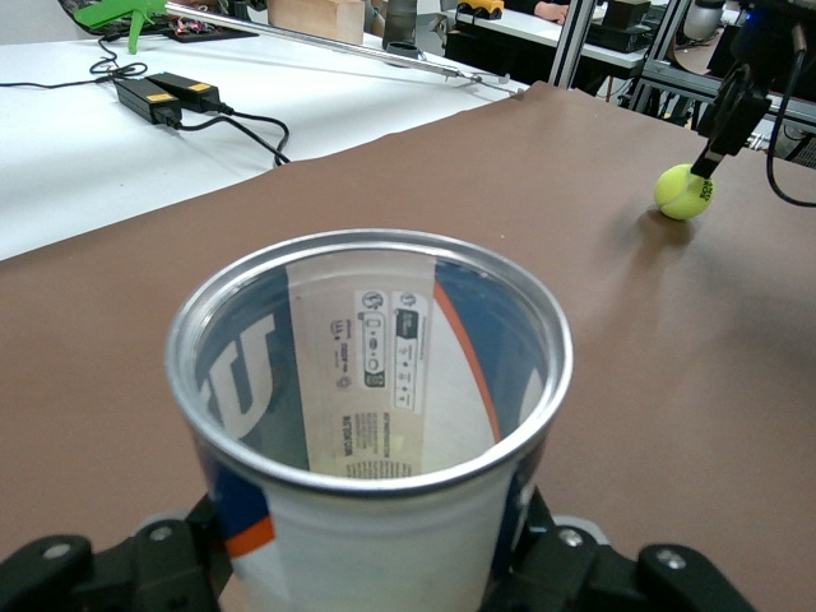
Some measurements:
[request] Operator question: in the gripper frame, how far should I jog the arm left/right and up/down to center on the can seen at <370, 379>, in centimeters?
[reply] left by 0.4 cm and up by 3.7 cm
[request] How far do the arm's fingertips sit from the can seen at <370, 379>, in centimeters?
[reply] 4.0 cm
